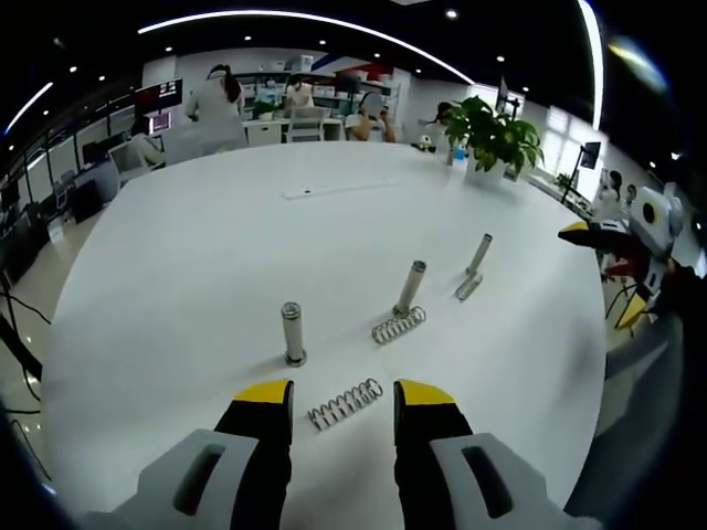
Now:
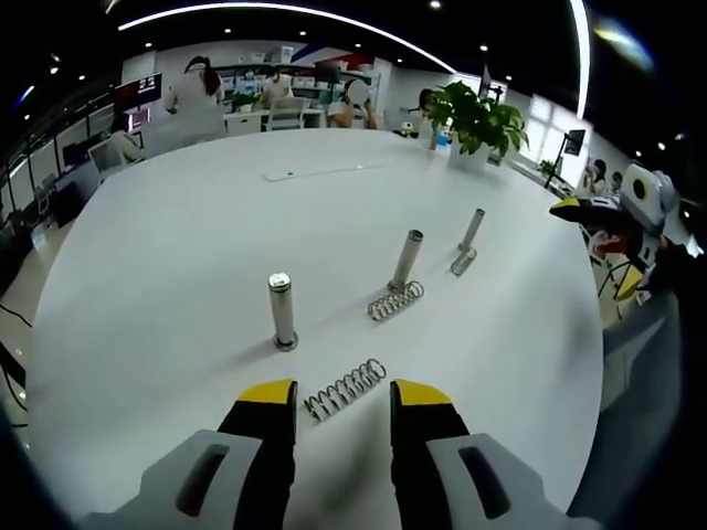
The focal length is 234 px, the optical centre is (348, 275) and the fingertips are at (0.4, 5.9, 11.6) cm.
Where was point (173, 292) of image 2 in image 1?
[190, 305]
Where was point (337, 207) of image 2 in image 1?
[350, 227]
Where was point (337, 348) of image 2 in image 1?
[341, 366]
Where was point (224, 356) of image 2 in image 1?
[234, 368]
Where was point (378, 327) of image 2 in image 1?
[380, 349]
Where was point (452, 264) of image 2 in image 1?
[457, 289]
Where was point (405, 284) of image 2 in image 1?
[409, 309]
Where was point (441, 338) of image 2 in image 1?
[439, 361]
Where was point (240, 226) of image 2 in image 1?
[255, 245]
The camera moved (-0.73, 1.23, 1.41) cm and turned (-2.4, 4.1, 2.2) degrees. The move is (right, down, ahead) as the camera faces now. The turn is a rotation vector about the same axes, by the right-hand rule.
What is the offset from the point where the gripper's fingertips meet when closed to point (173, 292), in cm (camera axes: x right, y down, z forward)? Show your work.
Match in image 1: (190, 305)
Lens distortion: too large to triangulate
Depth by eye ~ 16.6 cm
Right of the camera ~ -15.5 cm
Down from the camera ~ 1.5 cm
Offset = (right, down, depth) - fingertips = (-15.5, 1.5, 16.6) - (0.4, 5.9, 11.6) = (-15.9, -4.4, 5.0) cm
Between the fingers? no
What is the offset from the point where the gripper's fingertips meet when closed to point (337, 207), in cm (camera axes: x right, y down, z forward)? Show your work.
Match in image 1: (350, 227)
Lens distortion: too large to triangulate
Depth by eye ~ 31.1 cm
Right of the camera ~ -1.5 cm
Down from the camera ~ -9.3 cm
Offset = (right, down, depth) - fingertips = (-1.5, -9.3, 31.1) - (0.4, 5.9, 11.6) = (-1.9, -15.2, 19.5) cm
Between the fingers? no
